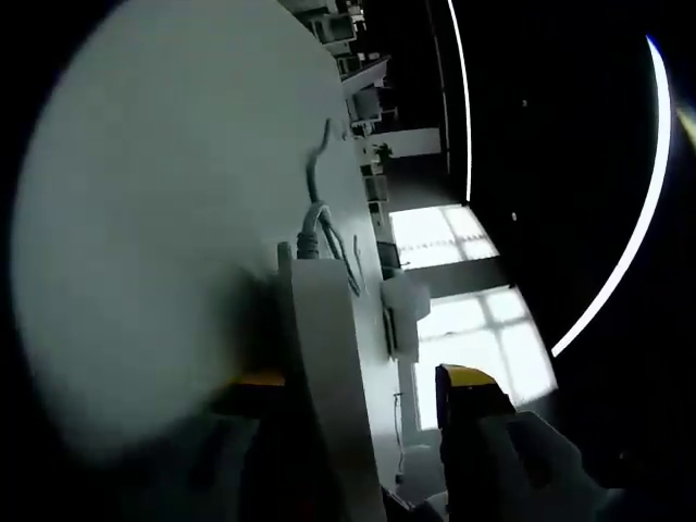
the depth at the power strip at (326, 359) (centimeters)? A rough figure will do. Around 8 centimeters.
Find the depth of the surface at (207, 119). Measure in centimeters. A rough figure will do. Estimated at 7 centimeters.
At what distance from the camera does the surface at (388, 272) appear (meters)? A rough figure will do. Depth: 2.99 meters.
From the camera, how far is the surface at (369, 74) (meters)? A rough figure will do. It's about 0.91 meters away.
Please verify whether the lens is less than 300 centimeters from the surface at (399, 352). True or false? True
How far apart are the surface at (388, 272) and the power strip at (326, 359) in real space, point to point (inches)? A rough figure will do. Around 115 inches.
